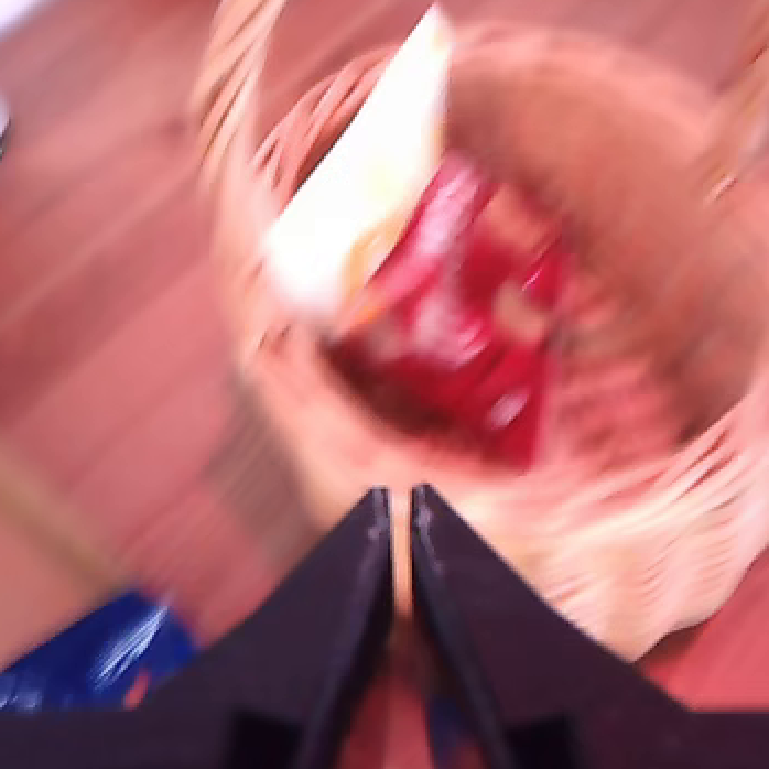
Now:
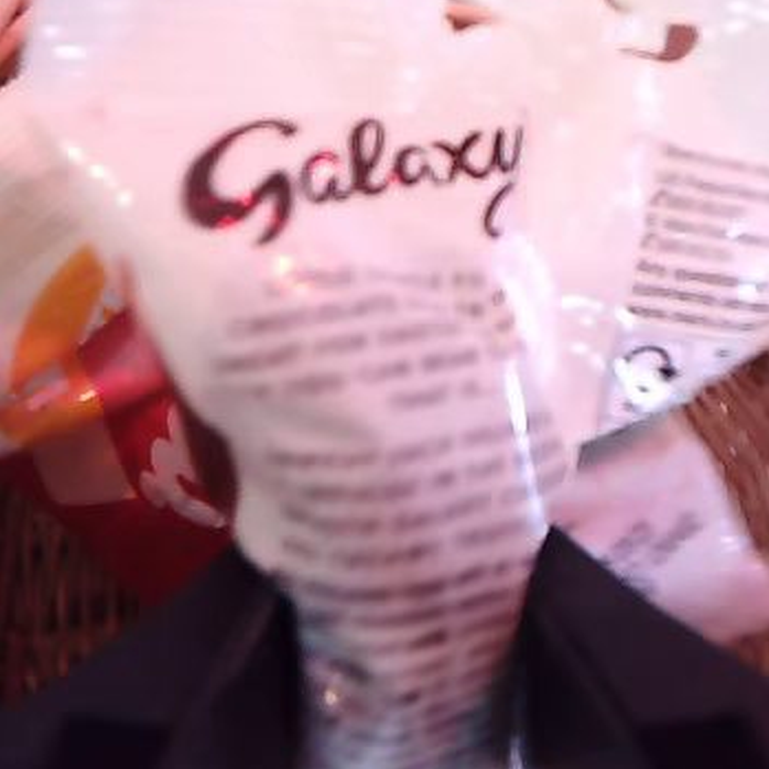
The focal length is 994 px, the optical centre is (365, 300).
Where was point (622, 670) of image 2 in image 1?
on the gripper
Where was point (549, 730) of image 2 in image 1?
on the gripper
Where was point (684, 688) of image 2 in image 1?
on the gripper
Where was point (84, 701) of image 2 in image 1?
on the gripper
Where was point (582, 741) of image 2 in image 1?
on the gripper
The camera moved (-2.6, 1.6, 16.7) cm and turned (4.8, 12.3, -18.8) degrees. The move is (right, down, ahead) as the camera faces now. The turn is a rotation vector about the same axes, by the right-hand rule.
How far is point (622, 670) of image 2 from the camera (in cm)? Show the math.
Same point in image 1: it moves with the camera, so can't triangulate
Estimated depth ≈ 8.4 cm
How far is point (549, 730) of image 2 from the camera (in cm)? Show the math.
Same point in image 1: it moves with the camera, so can't triangulate
Estimated depth ≈ 9.8 cm
